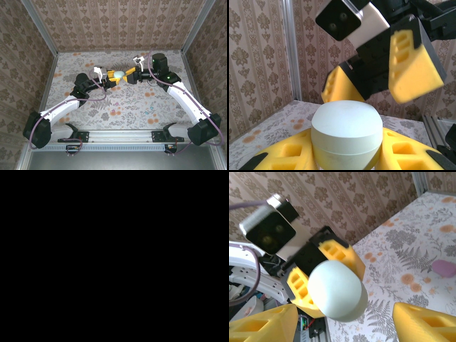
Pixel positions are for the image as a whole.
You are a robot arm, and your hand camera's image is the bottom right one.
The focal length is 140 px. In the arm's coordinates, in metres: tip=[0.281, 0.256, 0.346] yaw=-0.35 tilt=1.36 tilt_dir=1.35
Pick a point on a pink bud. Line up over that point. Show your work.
Pink bud: pixel (444, 268)
Spot straight below the gripper: (348, 312)
Gap right in the image ≈ 0.148 m
Gap up in the image ≈ 0.220 m
Image right, in the arm's axes = (cos(yaw), sin(yaw)) = (cos(-0.35), sin(-0.35)) = (0.939, -0.343)
Image up, in the arm's axes = (-sin(yaw), cos(yaw)) = (0.343, 0.939)
Move = gap right × image right + gap up × image up = 0.148 × (0.939, -0.343) + 0.220 × (0.343, 0.939) = (0.214, 0.156) m
New position = tip + move = (0.281, 0.256) + (0.214, 0.156) = (0.495, 0.412) m
Distance to move = √(0.214² + 0.156²) = 0.265 m
Lined up already (within 0.02 m)? 0.265 ≥ 0.02, so no
